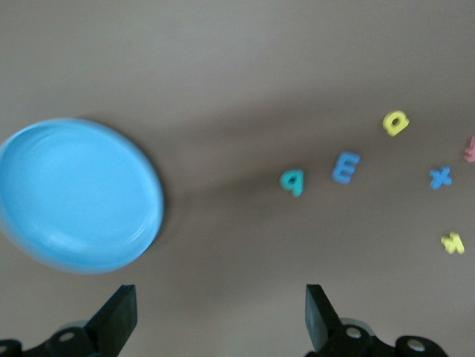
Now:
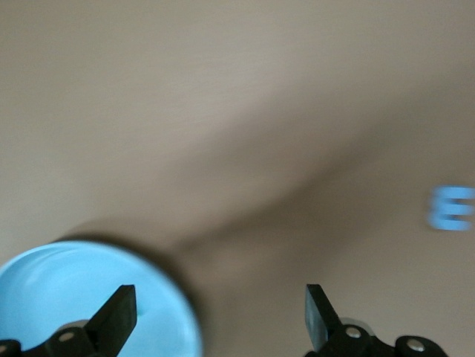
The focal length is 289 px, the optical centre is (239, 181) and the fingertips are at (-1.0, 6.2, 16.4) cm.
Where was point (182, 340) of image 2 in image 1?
[148, 222]
